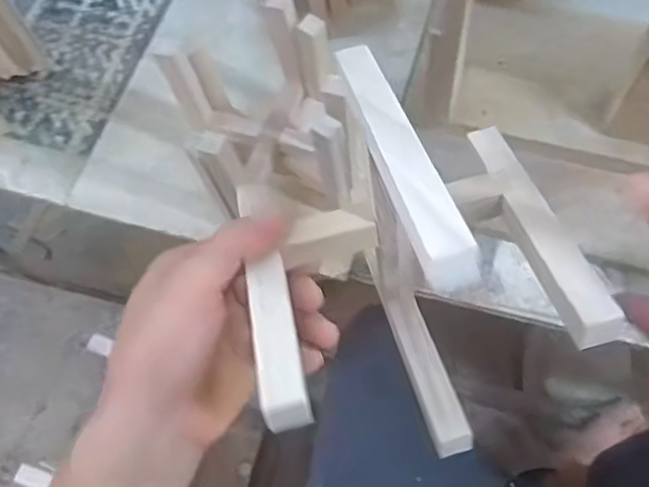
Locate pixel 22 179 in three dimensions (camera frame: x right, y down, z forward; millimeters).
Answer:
(-322, -69, 673)

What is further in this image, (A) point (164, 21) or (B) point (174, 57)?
(A) point (164, 21)

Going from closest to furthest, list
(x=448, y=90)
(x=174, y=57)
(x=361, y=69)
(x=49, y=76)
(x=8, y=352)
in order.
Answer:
(x=361, y=69)
(x=174, y=57)
(x=448, y=90)
(x=49, y=76)
(x=8, y=352)

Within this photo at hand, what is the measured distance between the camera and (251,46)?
70.1 centimetres

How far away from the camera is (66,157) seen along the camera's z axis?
0.680m

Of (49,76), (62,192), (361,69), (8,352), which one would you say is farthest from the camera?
(8,352)

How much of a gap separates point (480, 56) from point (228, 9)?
0.301 m

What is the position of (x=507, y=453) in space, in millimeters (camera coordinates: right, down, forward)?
(346, 397, 1132)

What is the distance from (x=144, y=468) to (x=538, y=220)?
0.749 feet

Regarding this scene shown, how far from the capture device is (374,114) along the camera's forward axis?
0.880 feet

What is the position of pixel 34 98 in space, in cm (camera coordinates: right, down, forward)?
(-32.4, -16.3, 70.5)

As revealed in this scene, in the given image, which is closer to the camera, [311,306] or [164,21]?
[311,306]

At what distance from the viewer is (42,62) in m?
0.719

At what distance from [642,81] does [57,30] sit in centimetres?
64.7

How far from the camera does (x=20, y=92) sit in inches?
27.92

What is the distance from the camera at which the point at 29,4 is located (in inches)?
29.95

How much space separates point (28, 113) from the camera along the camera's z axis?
0.699 meters

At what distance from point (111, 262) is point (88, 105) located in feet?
2.526

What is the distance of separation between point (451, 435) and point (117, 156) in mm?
490

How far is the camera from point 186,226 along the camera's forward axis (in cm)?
62.7

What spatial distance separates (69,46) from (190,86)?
0.292 metres

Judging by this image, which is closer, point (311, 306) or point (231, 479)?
point (311, 306)

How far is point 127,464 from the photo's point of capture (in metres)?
0.287
